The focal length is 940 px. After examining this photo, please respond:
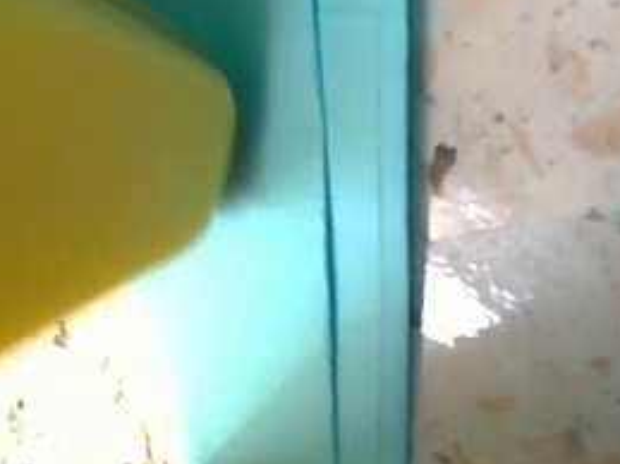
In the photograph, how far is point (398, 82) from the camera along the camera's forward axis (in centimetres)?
7.0

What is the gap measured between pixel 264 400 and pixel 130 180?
0.096ft

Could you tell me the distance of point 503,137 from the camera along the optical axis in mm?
67

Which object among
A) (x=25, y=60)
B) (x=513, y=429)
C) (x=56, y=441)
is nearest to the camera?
(x=25, y=60)

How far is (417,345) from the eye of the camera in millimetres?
75

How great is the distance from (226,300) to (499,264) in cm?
2.7

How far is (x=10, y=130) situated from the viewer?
0.171 ft

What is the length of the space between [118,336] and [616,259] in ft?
0.173

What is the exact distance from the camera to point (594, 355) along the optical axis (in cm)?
6.6

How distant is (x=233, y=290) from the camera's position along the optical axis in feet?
0.279

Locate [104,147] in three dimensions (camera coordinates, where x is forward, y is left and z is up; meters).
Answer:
(0.061, 0.014, 0.006)

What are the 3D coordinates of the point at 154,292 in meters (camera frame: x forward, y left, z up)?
(0.092, 0.015, -0.006)

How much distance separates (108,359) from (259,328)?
2.3 centimetres

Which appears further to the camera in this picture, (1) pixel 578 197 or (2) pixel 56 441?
(2) pixel 56 441

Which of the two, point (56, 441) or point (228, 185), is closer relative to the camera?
point (228, 185)

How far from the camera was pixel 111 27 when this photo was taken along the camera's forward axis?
59 mm

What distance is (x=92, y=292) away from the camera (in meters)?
0.065

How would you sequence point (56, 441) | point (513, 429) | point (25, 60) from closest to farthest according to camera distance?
point (25, 60)
point (513, 429)
point (56, 441)

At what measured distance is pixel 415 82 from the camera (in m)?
0.070

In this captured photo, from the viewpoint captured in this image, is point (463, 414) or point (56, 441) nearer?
point (463, 414)

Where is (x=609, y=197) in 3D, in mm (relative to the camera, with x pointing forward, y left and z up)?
(63, -19, 2)
